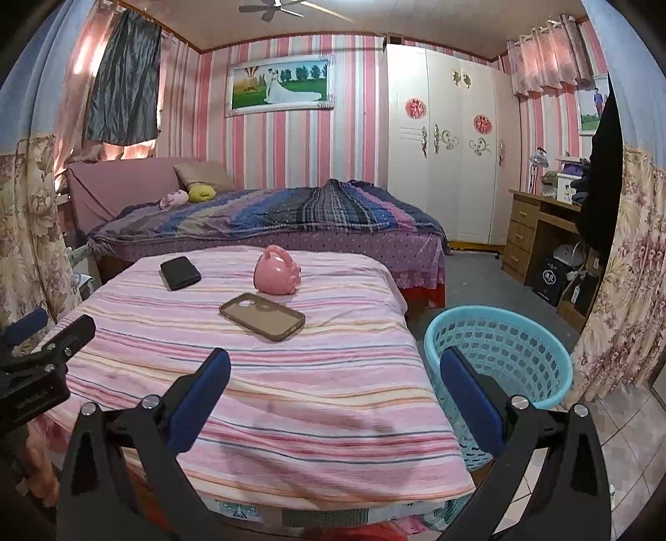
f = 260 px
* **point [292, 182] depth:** 2.91 m
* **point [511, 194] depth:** 2.24 m
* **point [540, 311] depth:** 1.31 m
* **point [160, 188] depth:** 1.97 m
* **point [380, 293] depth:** 0.49 m
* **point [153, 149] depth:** 1.86 m
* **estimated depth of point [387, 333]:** 0.37 m
